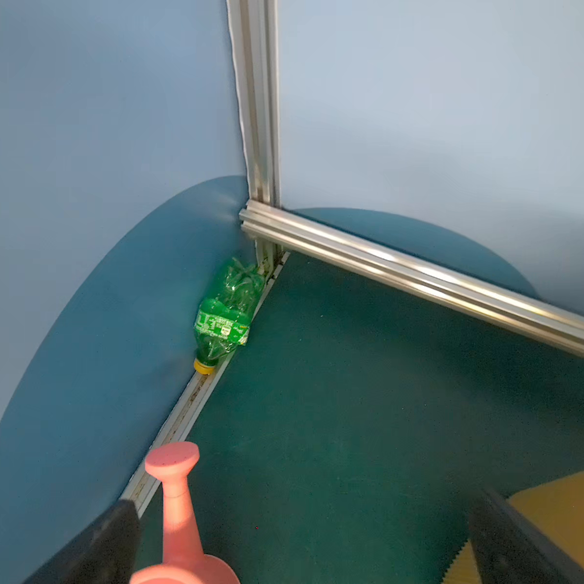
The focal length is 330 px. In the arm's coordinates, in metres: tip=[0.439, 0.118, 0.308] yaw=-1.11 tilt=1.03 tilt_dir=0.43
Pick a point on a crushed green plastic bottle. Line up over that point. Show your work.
Crushed green plastic bottle: at (228, 315)
Going straight down, the gripper lands at: (283, 532)
Gap right in the image ~ -0.074 m
Gap up in the image ~ 0.221 m
Image right, in the arm's axes = (cos(yaw), sin(yaw)) = (cos(-1.11), sin(-1.11)) = (0.445, -0.896)
Image up, in the arm's axes = (-sin(yaw), cos(yaw)) = (0.896, 0.445)
Move = gap right * image right + gap up * image up = -0.074 * (0.445, -0.896) + 0.221 * (0.896, 0.445) = (0.165, 0.165) m
Goal = tip + move = (0.439, 0.118) + (0.165, 0.165) = (0.604, 0.283) m
Distance to move = sqrt(0.165**2 + 0.165**2) = 0.233 m
Lined up before the move (within 0.02 m)? 0.233 >= 0.02, so no
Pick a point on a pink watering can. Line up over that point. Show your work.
Pink watering can: at (176, 505)
Going straight down, the gripper lands at: (283, 532)
Gap right in the image ~ -0.085 m
Gap up in the image ~ 0.017 m
Image right, in the arm's axes = (cos(yaw), sin(yaw)) = (cos(-1.11), sin(-1.11)) = (0.445, -0.896)
Image up, in the arm's axes = (-sin(yaw), cos(yaw)) = (0.896, 0.445)
Move = gap right * image right + gap up * image up = -0.085 * (0.445, -0.896) + 0.017 * (0.896, 0.445) = (-0.023, 0.084) m
Goal = tip + move = (0.439, 0.118) + (-0.023, 0.084) = (0.416, 0.202) m
Distance to move = sqrt((-0.023)**2 + 0.084**2) = 0.087 m
Lined up before the move (within 0.02 m)? 0.087 >= 0.02, so no
